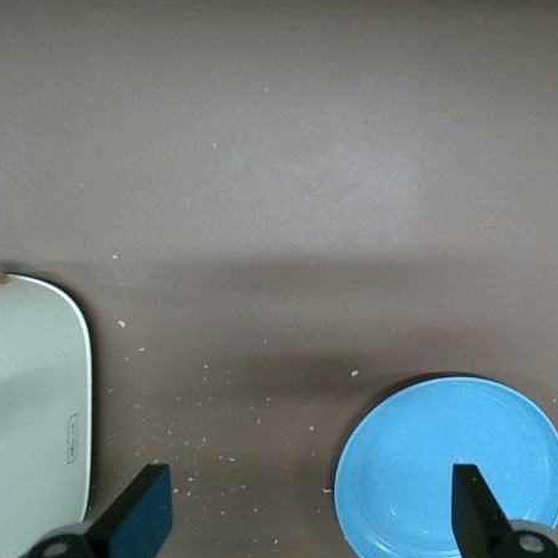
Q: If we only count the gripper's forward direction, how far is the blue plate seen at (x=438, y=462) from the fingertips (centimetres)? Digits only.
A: 24.2
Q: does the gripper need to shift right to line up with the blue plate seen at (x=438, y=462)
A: yes
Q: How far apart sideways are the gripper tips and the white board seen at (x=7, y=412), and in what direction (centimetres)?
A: left by 19.0
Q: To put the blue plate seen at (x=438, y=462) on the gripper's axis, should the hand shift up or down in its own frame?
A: down
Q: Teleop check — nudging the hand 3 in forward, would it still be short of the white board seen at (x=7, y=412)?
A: yes
